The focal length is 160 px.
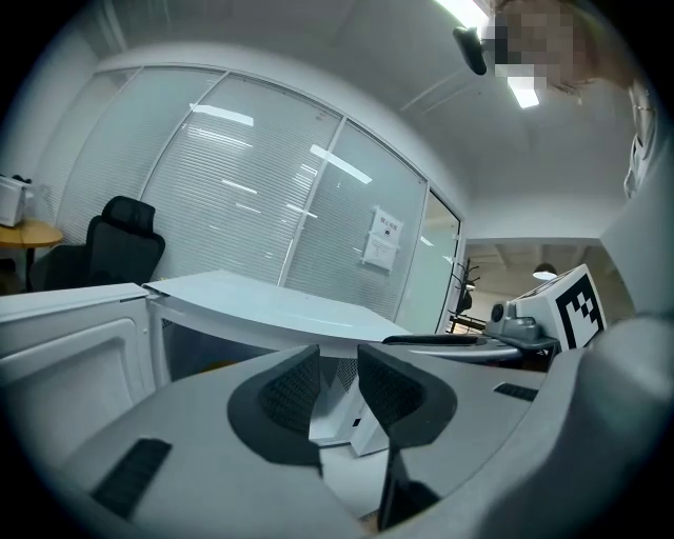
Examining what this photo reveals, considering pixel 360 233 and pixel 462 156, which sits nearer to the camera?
pixel 360 233

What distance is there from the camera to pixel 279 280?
95.3cm

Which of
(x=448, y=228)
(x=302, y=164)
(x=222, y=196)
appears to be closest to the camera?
(x=222, y=196)

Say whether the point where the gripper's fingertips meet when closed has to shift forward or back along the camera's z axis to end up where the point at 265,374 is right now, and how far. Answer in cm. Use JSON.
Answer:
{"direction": "back", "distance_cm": 4.3}

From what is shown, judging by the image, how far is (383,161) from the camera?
1223mm

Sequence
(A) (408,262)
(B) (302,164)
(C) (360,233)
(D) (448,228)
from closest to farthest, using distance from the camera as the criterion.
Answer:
(B) (302,164), (C) (360,233), (A) (408,262), (D) (448,228)

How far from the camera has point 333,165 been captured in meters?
1.037

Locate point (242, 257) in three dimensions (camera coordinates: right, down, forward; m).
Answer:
(-0.555, -0.067, 0.854)

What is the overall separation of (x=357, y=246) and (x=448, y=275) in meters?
1.441

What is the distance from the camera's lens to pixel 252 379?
0.060 meters

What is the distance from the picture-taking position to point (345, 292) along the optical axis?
1150mm

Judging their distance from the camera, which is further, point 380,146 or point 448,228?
point 448,228

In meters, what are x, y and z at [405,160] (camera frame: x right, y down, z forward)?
(0.662, -1.049, 1.297)

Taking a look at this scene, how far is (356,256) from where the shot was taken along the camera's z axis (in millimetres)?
1164

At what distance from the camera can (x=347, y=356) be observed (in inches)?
7.91

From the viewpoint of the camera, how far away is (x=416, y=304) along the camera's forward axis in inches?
60.63

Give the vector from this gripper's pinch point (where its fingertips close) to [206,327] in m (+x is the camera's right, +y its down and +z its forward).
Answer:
(-0.154, 0.013, 0.033)

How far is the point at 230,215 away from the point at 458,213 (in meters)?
2.465

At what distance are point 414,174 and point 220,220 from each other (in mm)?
1727

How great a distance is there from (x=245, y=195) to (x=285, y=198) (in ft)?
0.802

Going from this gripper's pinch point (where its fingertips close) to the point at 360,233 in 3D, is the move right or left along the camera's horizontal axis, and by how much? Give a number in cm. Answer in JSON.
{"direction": "right", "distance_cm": 16.6}

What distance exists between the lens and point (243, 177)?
0.804 metres

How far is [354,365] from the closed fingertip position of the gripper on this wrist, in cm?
16.0

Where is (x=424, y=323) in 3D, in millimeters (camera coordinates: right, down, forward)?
(1016, 640, 1662)

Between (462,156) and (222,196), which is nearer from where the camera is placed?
(222,196)

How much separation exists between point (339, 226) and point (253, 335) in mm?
1008

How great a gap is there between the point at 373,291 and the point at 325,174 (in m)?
0.953
